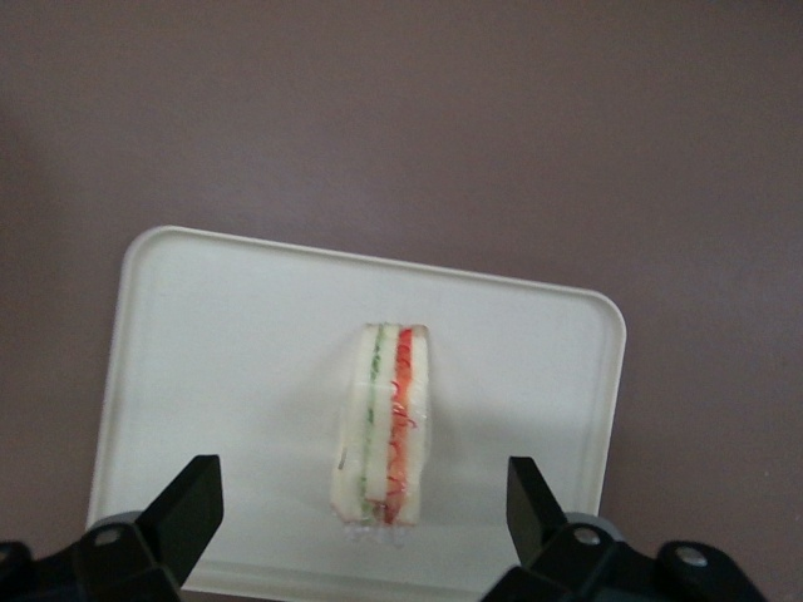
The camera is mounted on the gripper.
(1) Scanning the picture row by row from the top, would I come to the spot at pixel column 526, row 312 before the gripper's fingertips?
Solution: Yes.
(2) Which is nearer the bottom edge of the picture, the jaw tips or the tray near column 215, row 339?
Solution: The jaw tips are closer to the bottom edge than the tray near column 215, row 339.
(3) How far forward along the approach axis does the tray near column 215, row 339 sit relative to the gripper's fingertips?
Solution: 0.203 metres.
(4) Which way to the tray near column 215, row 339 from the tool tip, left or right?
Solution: Left, I think.
